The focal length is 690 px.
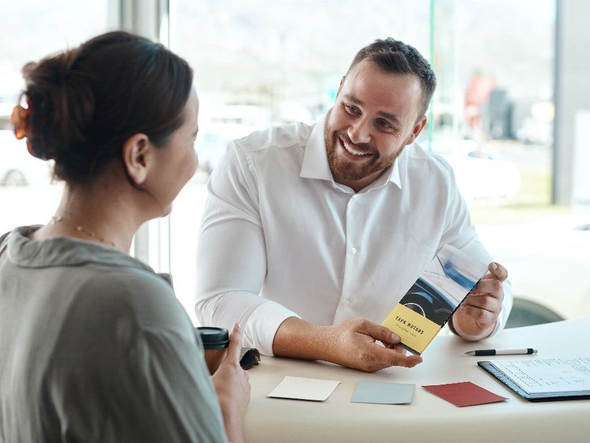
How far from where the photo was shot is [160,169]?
1.08 metres

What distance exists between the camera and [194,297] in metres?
2.06

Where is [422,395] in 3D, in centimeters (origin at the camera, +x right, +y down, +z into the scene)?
(27, 37, 145)

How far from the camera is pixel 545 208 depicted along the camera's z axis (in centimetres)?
489

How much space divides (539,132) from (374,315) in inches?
137

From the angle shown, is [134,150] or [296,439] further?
[296,439]

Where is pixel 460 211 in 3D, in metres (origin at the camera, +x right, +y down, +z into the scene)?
(0.55, -0.03, 2.30)

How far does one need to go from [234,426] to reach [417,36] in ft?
10.5

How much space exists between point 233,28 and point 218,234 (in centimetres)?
210

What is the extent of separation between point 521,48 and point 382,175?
136 inches

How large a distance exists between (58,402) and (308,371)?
804 millimetres

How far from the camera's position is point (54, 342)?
887 mm

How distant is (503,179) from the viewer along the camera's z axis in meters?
4.69

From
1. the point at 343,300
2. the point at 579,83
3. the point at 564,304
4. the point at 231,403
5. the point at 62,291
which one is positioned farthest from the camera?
the point at 579,83

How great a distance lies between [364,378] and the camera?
5.06 feet

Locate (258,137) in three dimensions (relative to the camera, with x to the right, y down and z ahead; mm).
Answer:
(-121, -280, 2291)

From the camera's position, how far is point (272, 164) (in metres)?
2.21

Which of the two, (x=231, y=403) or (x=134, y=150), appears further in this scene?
(x=231, y=403)

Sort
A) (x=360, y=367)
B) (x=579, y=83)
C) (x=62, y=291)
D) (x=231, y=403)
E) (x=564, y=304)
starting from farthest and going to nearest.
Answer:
(x=579, y=83) > (x=564, y=304) > (x=360, y=367) > (x=231, y=403) > (x=62, y=291)

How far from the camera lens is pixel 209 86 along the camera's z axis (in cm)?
378

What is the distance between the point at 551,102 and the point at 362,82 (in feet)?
11.5

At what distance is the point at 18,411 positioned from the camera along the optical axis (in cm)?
93

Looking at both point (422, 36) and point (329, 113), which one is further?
point (422, 36)
